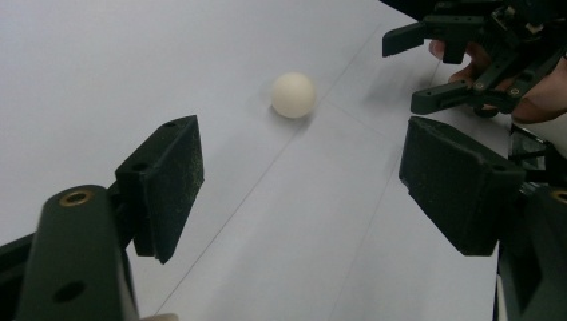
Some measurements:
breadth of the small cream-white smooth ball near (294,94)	38 millimetres
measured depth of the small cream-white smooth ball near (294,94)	244 millimetres
